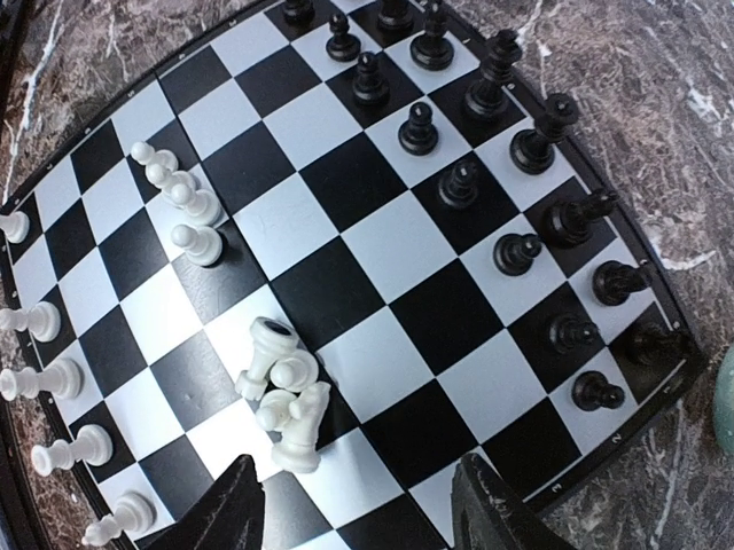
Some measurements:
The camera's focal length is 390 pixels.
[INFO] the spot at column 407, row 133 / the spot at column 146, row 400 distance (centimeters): 15
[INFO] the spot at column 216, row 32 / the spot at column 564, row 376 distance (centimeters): 23
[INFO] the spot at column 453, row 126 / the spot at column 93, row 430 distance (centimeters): 20
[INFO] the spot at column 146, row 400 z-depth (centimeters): 14
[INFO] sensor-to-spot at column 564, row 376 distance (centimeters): 13
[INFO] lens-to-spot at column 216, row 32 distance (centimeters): 17
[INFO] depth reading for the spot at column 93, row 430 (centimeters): 14
